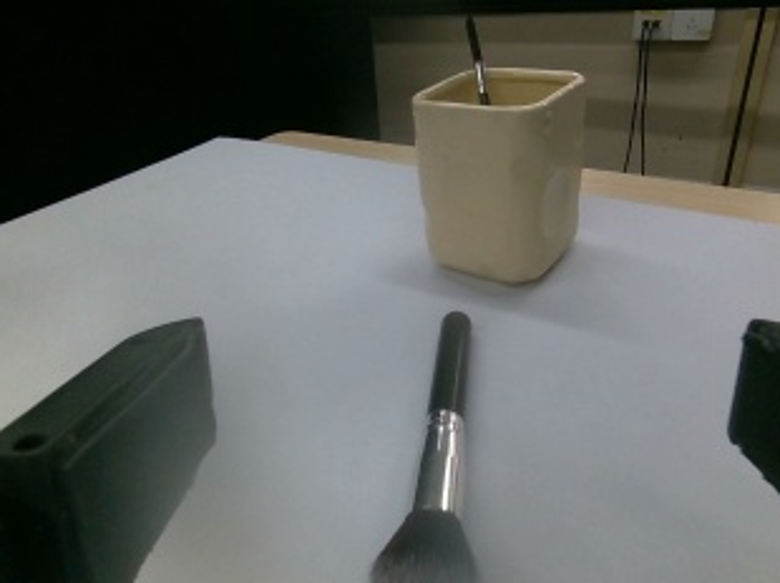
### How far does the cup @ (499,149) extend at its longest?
around 134 mm

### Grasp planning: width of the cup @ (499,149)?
around 95 mm

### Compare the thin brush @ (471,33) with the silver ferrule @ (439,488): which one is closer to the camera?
the silver ferrule

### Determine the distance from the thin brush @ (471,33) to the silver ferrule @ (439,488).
around 277 mm

